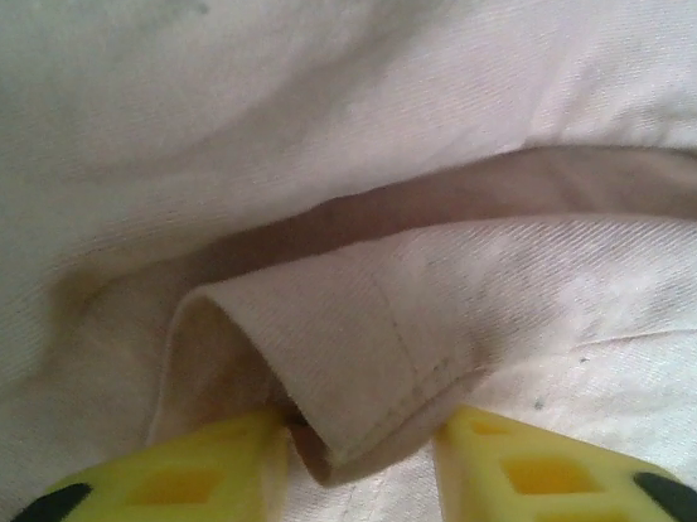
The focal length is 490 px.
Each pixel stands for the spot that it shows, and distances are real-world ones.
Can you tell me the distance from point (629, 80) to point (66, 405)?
140 mm

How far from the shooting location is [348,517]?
114 mm

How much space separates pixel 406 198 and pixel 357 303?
3.3 centimetres

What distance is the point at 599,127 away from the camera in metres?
0.113

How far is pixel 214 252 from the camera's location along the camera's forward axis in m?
0.099

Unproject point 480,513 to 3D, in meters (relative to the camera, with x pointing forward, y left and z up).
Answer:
(0.066, -0.018, -0.034)

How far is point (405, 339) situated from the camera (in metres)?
0.085

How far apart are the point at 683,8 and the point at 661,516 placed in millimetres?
110

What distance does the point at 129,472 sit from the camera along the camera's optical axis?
6.9cm

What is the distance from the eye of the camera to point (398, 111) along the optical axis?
96mm

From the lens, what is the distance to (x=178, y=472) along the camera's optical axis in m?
0.072

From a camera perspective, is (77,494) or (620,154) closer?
(77,494)

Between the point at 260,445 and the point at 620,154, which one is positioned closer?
the point at 260,445

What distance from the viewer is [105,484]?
0.065 meters

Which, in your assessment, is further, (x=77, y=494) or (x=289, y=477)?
(x=289, y=477)

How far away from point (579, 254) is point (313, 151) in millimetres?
54

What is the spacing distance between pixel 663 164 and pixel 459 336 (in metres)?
0.075

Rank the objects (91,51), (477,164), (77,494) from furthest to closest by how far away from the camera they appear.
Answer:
(477,164), (91,51), (77,494)

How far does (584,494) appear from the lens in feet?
0.199

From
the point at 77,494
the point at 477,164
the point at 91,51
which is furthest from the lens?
the point at 477,164

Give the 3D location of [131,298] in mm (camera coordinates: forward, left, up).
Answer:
(97, 43, -7)

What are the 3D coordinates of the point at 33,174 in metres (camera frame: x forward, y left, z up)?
(0.091, 0.059, 0.016)

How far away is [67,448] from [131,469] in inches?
1.65
